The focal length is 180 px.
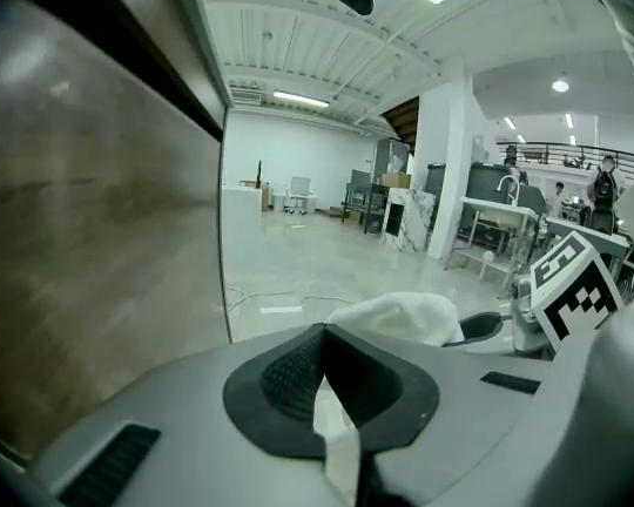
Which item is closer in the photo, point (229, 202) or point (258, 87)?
point (229, 202)

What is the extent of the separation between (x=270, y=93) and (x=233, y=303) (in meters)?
4.678

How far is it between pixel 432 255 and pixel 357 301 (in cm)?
179.8

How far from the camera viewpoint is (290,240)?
1.982 m

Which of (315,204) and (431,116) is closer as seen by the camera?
(431,116)

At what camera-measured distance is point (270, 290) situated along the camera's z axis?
39.29 inches

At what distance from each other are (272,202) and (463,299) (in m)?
4.212

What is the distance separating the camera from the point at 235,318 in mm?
736

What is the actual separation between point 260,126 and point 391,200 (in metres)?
3.894

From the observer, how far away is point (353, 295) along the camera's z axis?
1112mm

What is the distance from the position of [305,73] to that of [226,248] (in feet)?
12.047

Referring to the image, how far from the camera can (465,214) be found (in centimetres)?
202.5

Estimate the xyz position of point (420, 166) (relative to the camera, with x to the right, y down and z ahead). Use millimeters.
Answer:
(1755, -1453, 2526)

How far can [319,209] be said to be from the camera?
4.965 metres

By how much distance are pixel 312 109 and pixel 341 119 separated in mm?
802

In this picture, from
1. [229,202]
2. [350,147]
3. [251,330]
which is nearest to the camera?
[251,330]

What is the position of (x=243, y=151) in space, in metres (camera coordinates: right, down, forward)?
(-1.950, -2.644, 4.066)

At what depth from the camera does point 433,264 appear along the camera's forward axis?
6.334ft

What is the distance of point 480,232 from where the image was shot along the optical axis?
1.888m

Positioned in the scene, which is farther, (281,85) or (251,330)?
(281,85)

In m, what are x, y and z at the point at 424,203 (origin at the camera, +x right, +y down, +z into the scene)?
(1.358, -0.615, 1.985)

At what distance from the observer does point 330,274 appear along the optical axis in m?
1.352

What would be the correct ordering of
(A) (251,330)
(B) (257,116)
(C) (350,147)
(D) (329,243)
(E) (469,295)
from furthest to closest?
(C) (350,147), (B) (257,116), (D) (329,243), (E) (469,295), (A) (251,330)
